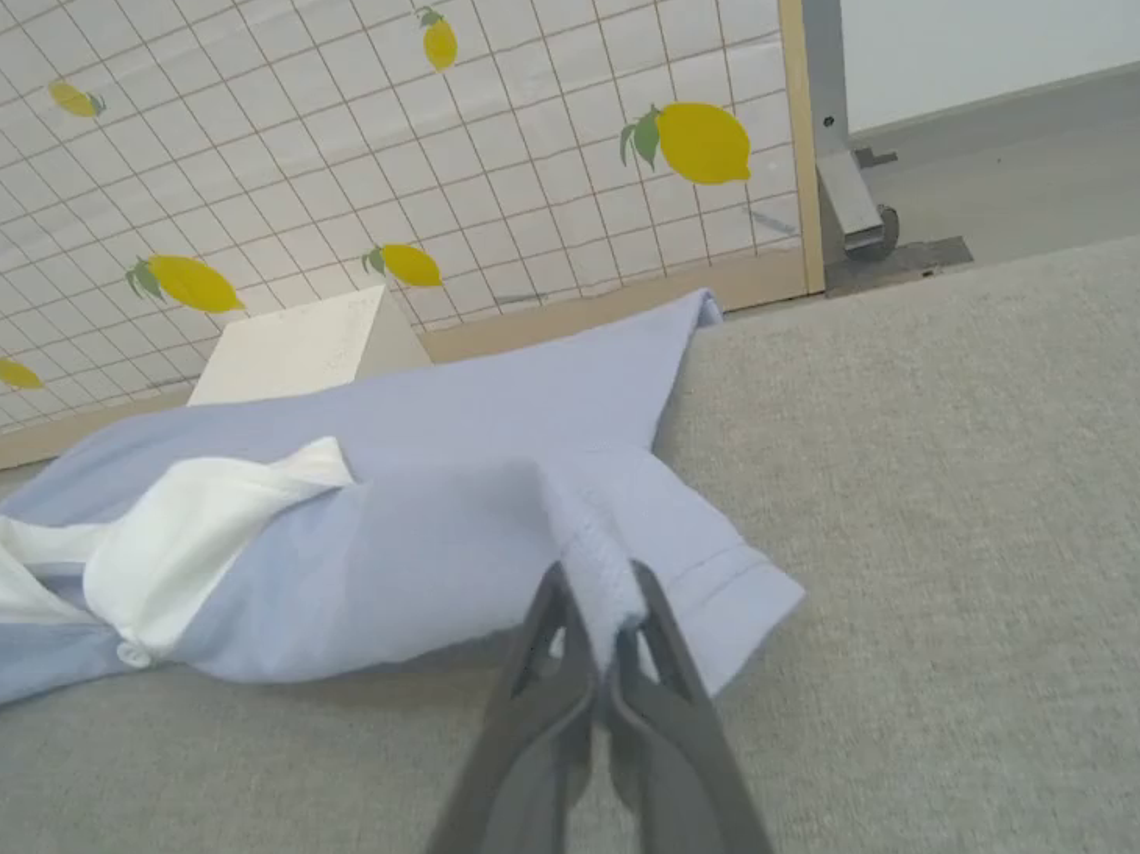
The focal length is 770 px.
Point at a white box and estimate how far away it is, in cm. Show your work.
Location: (308, 348)
Edge pixels: (201, 373), (411, 322)
Apparent size = sqrt((411 - 201)**2 + (373 - 322)**2) = 216 px
Real size ~ 22.8 cm
Distance = focal length * real size / apparent size = 770 * 22.8 / 216 = 81.3 cm
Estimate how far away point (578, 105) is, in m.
0.638
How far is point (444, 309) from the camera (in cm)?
81.7
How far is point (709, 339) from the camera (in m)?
0.312
